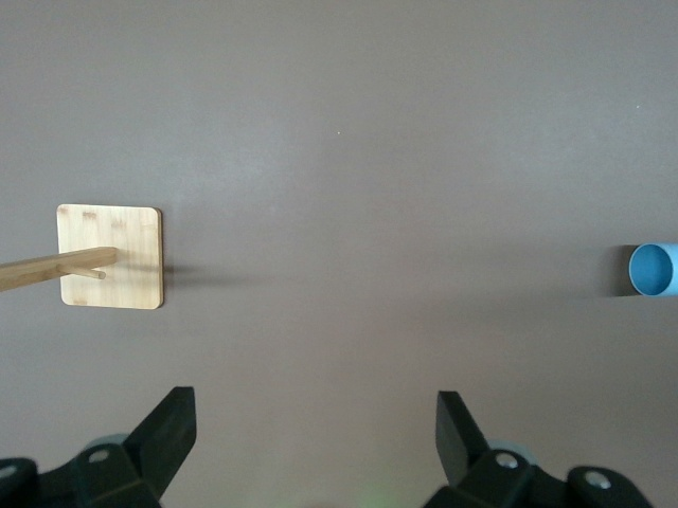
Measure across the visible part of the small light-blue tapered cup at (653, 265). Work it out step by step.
Real size ≈ 7.4 cm
Opposite edges: (653, 243), (653, 295)
Apparent size = 295 - 243 = 52 px
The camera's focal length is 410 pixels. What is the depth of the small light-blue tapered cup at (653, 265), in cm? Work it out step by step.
Distance = focal length * real size / apparent size = 410 * 7.4 / 52 = 58.3 cm
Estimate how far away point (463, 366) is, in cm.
64.7
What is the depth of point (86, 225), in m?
0.630
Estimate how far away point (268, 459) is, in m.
0.681
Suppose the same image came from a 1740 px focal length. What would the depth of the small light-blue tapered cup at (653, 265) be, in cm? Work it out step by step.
Distance = focal length * real size / apparent size = 1740 * 7.4 / 52 = 247.6 cm
